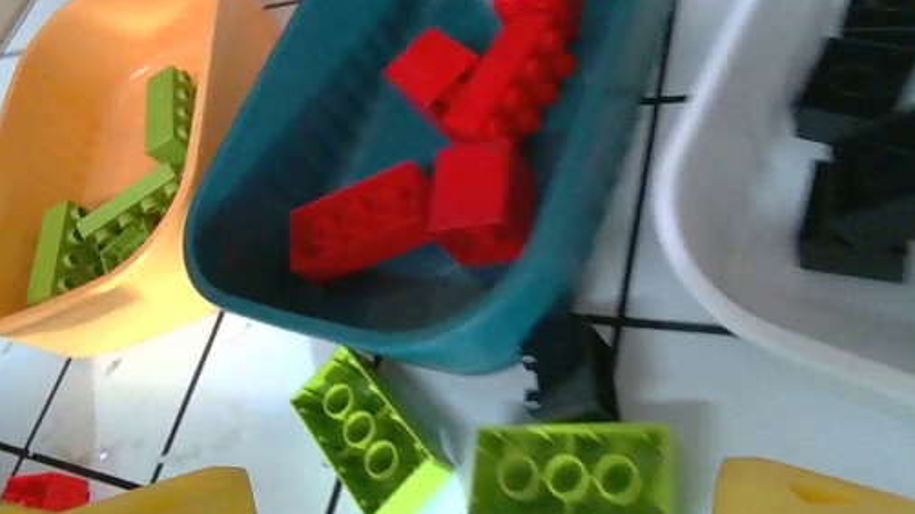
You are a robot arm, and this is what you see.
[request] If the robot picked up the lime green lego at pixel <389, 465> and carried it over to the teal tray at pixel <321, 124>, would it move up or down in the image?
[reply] up
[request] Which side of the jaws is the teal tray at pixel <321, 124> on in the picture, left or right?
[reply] left
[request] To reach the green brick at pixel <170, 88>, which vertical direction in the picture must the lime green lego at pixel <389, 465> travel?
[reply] up
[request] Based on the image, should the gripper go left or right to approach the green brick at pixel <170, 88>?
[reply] left
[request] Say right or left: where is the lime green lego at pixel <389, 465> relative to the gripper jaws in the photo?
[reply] left
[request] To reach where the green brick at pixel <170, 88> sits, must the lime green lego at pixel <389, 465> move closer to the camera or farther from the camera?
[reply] farther
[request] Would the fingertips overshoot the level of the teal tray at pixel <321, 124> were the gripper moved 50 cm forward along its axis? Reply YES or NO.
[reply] YES
